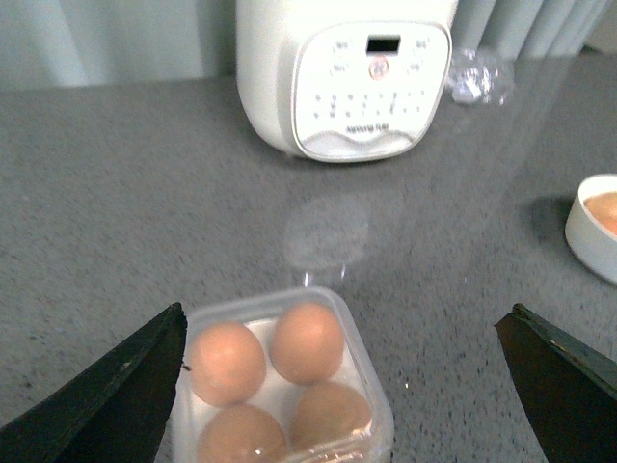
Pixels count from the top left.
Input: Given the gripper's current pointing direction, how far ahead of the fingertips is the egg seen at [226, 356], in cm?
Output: 6cm
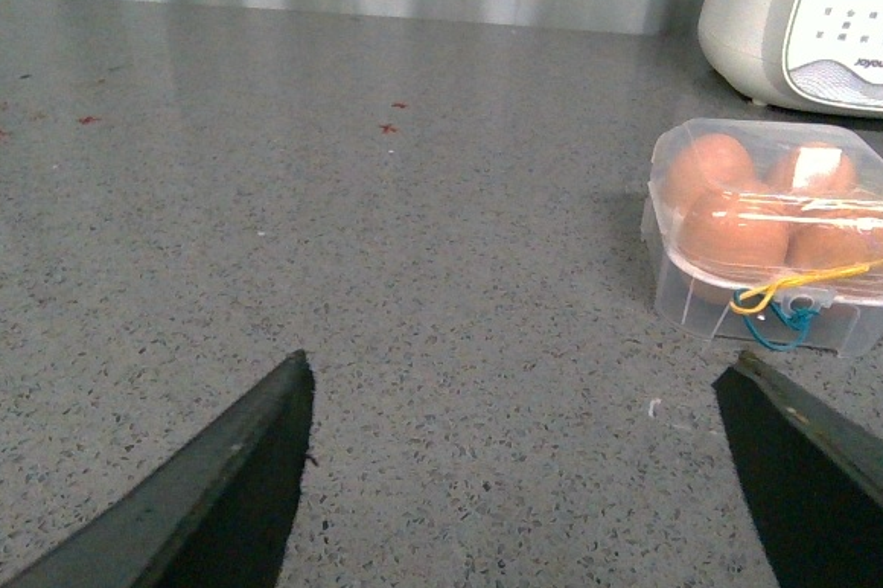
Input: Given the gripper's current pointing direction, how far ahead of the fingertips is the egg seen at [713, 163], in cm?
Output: 18cm
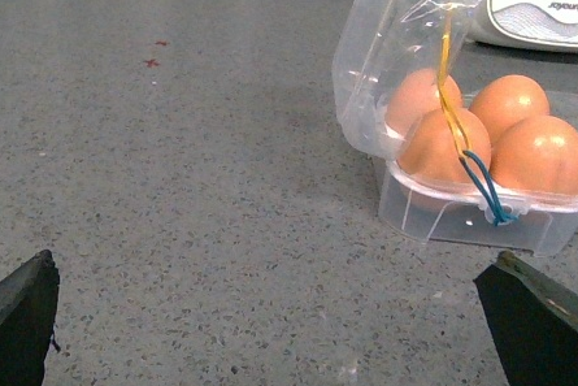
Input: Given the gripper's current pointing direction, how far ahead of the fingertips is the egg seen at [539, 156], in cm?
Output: 13cm
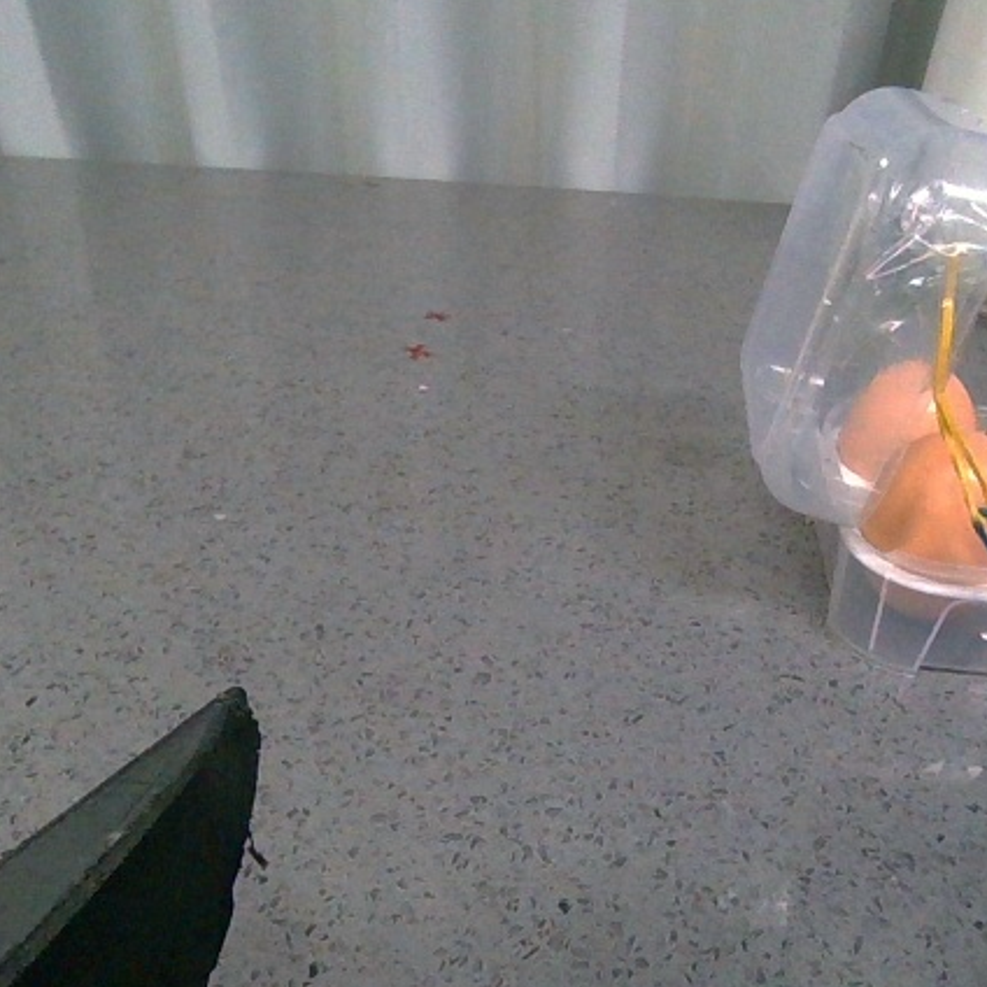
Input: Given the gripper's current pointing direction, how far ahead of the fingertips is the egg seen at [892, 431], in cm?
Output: 17cm
